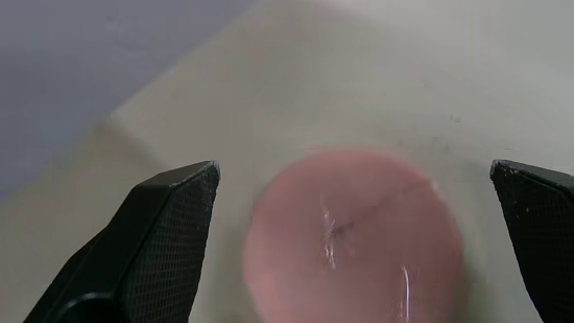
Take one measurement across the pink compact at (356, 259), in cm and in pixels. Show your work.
True span ≈ 5.0 cm
Edge pixels: (247, 240), (458, 278)
Span in the image = √((458 − 247)² + (278 − 240)²) = 214 px
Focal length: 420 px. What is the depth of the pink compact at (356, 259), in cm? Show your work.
Depth = focal length × true span / span in the image = 420 × 5.0 / 214 = 9.8 cm
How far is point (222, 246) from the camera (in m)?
0.104
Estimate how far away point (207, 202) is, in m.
0.096
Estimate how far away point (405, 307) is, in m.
0.089
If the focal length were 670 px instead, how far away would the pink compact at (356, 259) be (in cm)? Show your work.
Depth = focal length × true span / span in the image = 670 × 5.0 / 214 = 15.7 cm
